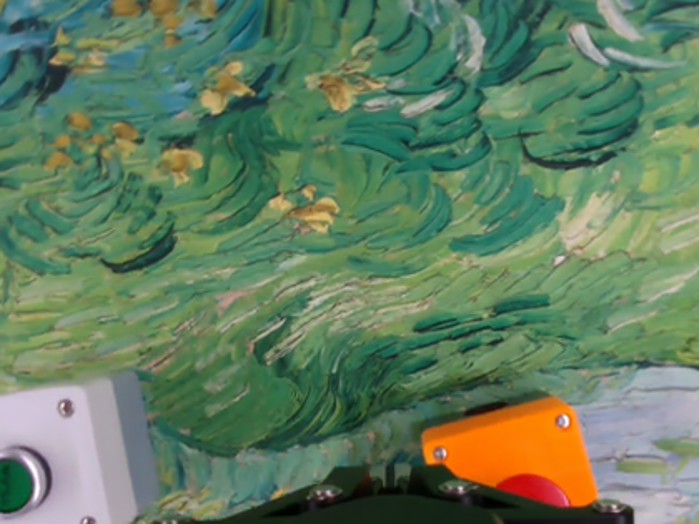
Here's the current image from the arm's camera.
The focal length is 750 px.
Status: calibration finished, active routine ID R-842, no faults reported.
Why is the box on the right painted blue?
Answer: The box on the right is not blue; it is orange.
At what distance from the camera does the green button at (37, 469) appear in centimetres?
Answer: The depth is 33.5 centimetres.
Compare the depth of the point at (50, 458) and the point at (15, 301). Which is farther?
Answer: My answer is the point at (15, 301).
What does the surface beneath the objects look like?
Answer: It looks like a painting or print with thick, swirling brushstrokes.
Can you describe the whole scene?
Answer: Two boxes with push buttons, one pale and one orange, sit near the bottom of the view on a surface that looks like a swirling painting, mostly green with yellow and blue touches. Part of a dark gripper shows along the bottom edge.
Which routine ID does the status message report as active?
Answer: R-842
